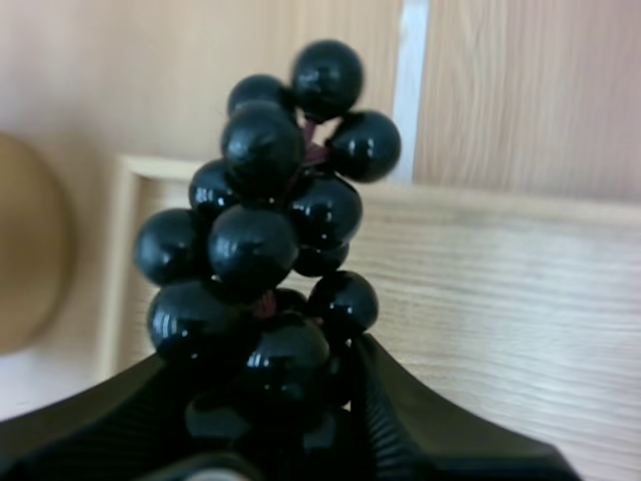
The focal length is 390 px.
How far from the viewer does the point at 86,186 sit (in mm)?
215

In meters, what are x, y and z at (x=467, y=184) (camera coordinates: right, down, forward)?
(0.068, -0.028, 0.183)

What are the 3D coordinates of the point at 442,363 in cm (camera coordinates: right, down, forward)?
(5.4, 5.5, 17.7)

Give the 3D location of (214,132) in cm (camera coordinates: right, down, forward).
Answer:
(-5.7, -5.8, 20.3)

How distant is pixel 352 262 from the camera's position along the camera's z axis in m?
0.183

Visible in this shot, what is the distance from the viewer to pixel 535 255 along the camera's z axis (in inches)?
6.72

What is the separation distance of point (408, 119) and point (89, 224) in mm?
179

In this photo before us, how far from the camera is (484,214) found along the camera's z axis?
0.568 ft

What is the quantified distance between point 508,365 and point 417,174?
96 millimetres

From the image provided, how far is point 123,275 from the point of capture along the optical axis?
7.35 inches

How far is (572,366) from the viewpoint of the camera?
16.9 centimetres

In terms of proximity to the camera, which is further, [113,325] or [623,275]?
[113,325]

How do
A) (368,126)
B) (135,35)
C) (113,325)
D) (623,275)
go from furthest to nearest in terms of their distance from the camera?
(135,35) → (113,325) → (623,275) → (368,126)

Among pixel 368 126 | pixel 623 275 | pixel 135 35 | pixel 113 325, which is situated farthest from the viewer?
pixel 135 35

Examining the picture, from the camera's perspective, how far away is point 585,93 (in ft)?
0.575

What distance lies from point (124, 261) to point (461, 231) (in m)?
0.159

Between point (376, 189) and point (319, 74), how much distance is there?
8.6cm

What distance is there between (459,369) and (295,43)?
0.177m

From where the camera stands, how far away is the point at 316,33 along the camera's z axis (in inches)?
7.67

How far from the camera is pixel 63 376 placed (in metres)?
0.217

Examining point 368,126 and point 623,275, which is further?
point 623,275

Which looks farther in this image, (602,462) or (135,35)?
(135,35)
